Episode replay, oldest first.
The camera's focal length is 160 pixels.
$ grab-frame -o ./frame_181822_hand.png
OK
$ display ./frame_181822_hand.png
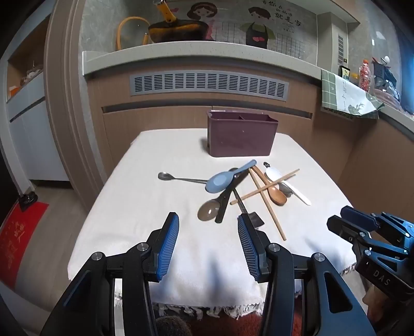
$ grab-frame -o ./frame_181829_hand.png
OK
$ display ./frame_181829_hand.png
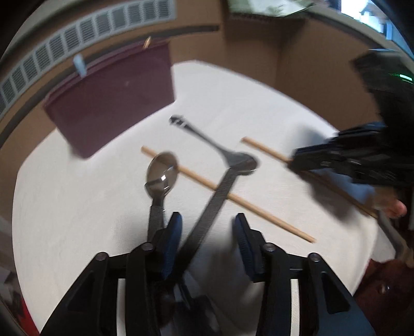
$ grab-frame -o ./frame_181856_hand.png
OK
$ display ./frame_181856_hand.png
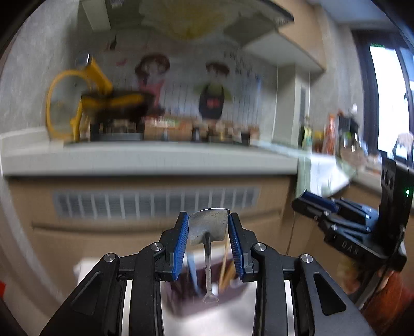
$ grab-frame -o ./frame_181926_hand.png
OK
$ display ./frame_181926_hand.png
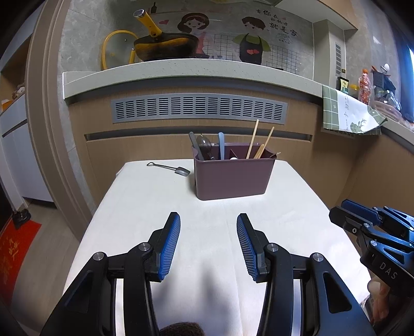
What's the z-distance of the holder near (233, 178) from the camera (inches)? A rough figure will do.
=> It's 14 in away.
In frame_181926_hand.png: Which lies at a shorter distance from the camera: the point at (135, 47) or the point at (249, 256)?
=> The point at (249, 256) sits closer.
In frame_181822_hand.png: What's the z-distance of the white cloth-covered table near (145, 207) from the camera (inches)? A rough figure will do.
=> Approximately 11 in.
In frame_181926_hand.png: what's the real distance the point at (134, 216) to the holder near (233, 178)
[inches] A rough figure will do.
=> They're about 9 in apart.
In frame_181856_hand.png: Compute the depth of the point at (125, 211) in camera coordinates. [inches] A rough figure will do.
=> The depth is 13 in.
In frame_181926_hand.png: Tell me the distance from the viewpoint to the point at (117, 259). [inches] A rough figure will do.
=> 3 in, roughly.
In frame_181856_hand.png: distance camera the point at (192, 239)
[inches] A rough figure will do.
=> Close to 5 in.
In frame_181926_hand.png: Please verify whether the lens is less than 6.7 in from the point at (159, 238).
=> Yes
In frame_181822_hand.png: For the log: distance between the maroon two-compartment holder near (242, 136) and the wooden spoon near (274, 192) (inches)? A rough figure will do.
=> About 7 in, straight-line.
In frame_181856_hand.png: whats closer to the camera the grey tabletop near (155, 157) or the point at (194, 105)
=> Should be the grey tabletop near (155, 157).
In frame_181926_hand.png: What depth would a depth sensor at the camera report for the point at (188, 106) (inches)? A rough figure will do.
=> Maybe 18 in.
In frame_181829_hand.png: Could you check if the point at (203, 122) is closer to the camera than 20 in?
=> Yes
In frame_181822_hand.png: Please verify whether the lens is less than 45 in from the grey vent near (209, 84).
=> Yes
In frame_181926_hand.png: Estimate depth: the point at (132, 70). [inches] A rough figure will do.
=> It's about 14 in away.
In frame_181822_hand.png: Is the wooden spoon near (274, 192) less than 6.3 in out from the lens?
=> No
